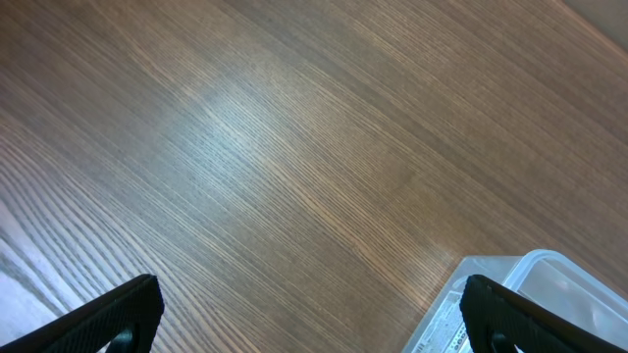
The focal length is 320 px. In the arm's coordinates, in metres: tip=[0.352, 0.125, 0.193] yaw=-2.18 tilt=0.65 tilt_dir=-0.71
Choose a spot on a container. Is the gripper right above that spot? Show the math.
Container: at (596, 310)
Going straight down, the gripper lands at: (296, 254)
Offset right in the picture ≈ 0.299 m
Offset up in the picture ≈ -0.055 m
Picture right, in the arm's axes = (cos(yaw), sin(yaw)) = (cos(-2.18), sin(-2.18)) = (-0.572, -0.820)
Picture up, in the arm's axes = (-sin(yaw), cos(yaw)) = (0.820, -0.572)
Move = offset right × picture right + offset up × picture up = 0.299 × (-0.572, -0.820) + (-0.055) × (0.820, -0.572) = (-0.216, -0.214) m
Goal = tip + move = (0.352, 0.125) + (-0.216, -0.214) = (0.136, -0.089) m
Distance to move = √((-0.216)² + (-0.214)²) = 0.304 m
Lined up (within 0.02 m)? 0.304 ≥ 0.02, so no
